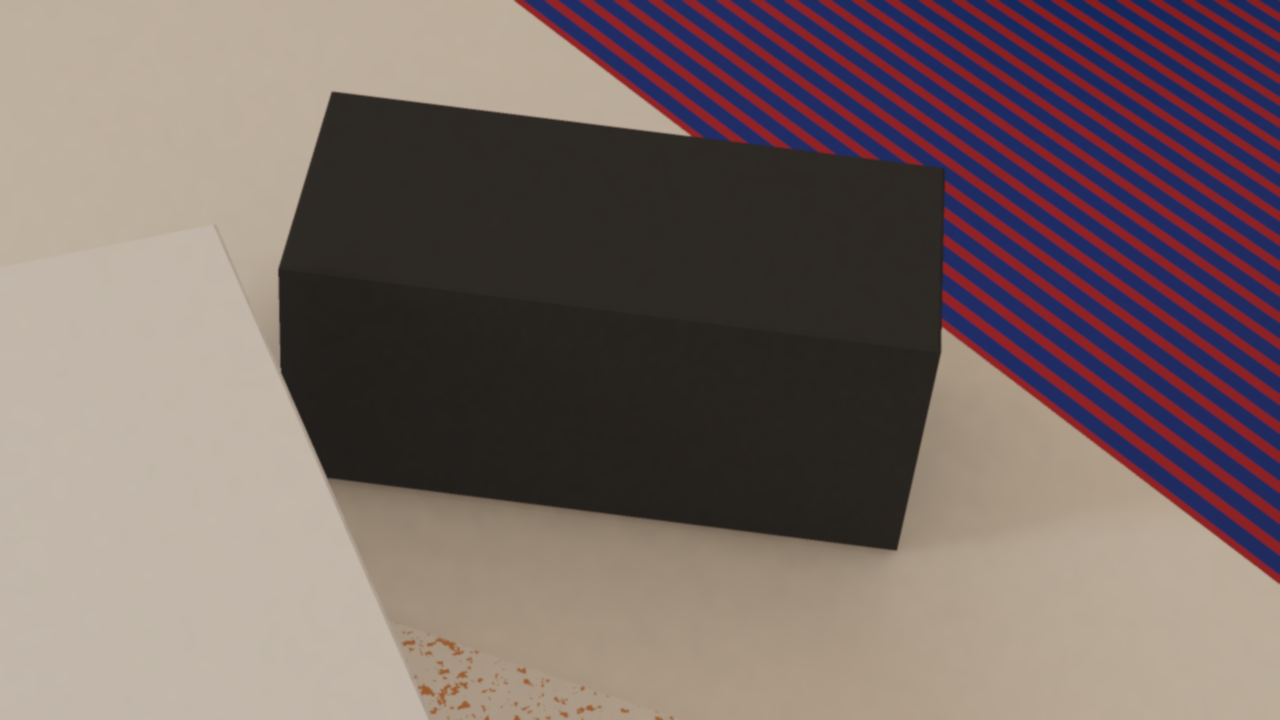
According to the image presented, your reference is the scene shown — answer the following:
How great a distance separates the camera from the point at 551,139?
558 mm

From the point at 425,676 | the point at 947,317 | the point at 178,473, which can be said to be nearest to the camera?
the point at 178,473

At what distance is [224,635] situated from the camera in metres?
0.43

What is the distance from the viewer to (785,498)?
0.56 m

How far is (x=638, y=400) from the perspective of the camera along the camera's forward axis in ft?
1.77

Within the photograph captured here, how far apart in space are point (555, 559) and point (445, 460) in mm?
32

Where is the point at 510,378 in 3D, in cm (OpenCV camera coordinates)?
(-2.7, 0.4, 53.8)

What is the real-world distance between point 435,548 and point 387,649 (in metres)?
0.12

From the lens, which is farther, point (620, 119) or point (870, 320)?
point (620, 119)

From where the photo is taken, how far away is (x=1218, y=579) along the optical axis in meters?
0.56

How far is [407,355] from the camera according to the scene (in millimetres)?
536

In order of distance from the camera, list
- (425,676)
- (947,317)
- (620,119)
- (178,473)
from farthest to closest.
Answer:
1. (947,317)
2. (620,119)
3. (425,676)
4. (178,473)

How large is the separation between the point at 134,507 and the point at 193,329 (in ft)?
0.15

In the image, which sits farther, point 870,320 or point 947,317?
point 947,317

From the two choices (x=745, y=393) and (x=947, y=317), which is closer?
(x=745, y=393)

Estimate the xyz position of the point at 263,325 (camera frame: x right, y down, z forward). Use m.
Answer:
(-0.087, -0.008, 0.598)

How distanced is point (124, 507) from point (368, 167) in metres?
0.12

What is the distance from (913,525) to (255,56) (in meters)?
0.22

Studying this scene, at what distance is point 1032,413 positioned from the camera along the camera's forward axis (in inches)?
23.53

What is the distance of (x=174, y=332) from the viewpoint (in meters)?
0.48

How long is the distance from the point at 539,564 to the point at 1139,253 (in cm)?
115.1

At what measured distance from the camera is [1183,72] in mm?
1789

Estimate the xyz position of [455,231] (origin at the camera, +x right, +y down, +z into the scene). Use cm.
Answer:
(-3.8, -2.6, 53.4)
